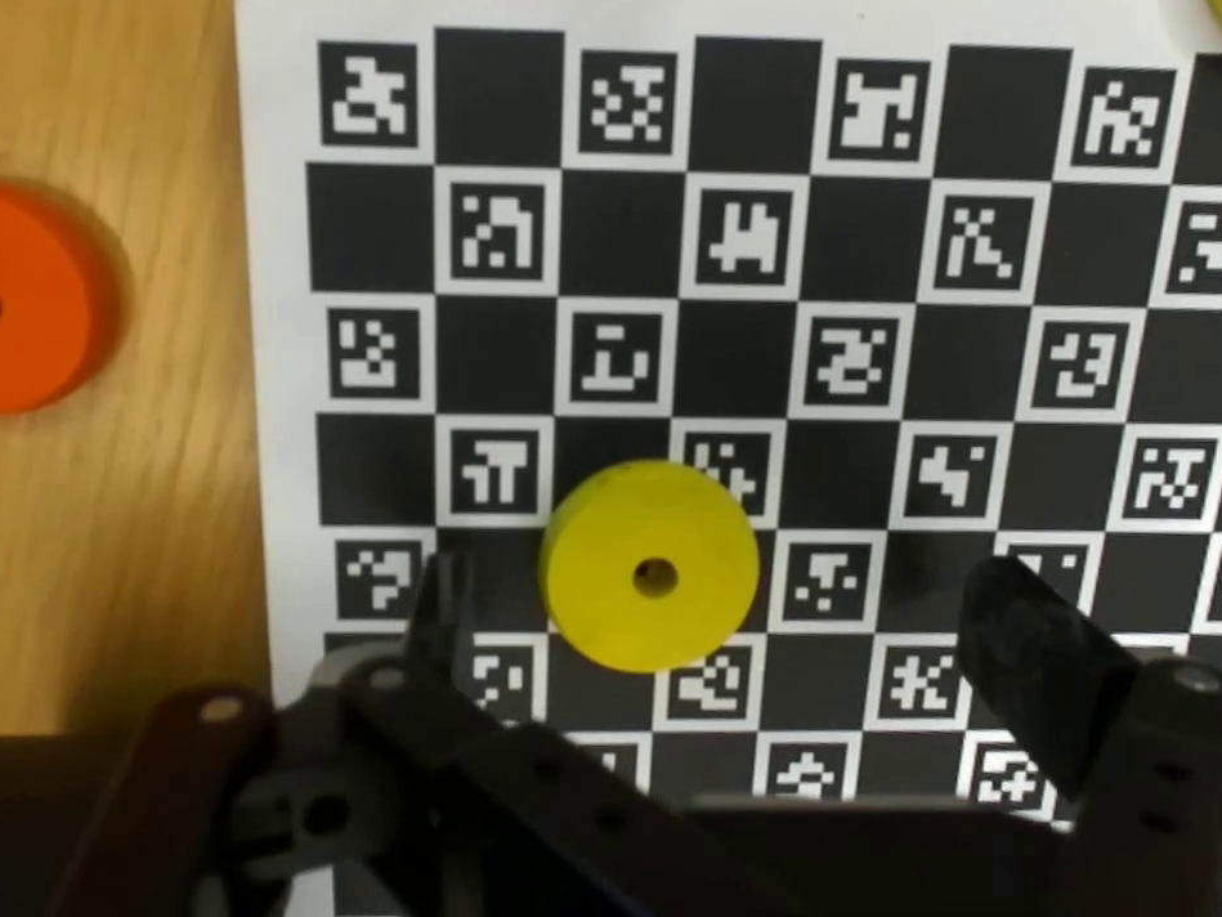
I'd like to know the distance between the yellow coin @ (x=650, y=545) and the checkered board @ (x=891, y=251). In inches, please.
2.5 inches

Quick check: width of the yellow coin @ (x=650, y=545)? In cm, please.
3.6 centimeters

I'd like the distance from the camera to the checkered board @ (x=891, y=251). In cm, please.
15.5 centimeters

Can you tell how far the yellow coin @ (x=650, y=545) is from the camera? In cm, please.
15.7 centimeters

